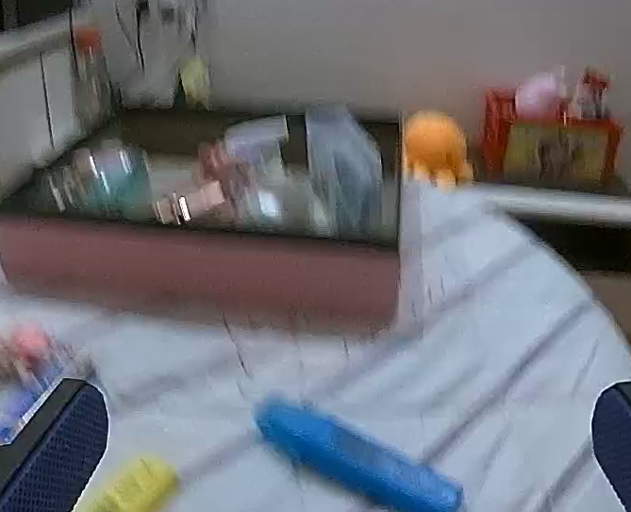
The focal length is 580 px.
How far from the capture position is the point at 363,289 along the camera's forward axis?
0.34 meters

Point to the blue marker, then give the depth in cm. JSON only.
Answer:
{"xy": [357, 456], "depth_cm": 24.3}

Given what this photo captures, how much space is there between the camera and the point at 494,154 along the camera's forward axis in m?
1.33

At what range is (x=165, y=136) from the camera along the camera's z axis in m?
0.55

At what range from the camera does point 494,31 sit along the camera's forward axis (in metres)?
1.35

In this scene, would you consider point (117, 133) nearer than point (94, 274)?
No

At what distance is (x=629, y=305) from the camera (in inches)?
49.31

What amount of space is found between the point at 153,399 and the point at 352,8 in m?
1.30

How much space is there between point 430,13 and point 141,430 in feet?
4.40

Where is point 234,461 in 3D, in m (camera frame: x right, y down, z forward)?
(-0.038, 0.095, 0.257)

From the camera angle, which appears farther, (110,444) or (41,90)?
(41,90)

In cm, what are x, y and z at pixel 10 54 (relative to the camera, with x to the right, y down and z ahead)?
(-67.9, -43.3, 110.4)

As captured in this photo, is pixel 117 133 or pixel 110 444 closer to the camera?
pixel 110 444

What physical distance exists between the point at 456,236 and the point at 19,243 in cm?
32.1

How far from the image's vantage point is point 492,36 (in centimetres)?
136.1

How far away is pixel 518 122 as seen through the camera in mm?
1258

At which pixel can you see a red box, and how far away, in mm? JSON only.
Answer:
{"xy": [550, 141], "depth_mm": 1267}

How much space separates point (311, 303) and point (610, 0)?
1.37m

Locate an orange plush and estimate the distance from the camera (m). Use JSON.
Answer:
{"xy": [437, 147], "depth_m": 1.232}

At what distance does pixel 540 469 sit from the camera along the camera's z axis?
245 millimetres
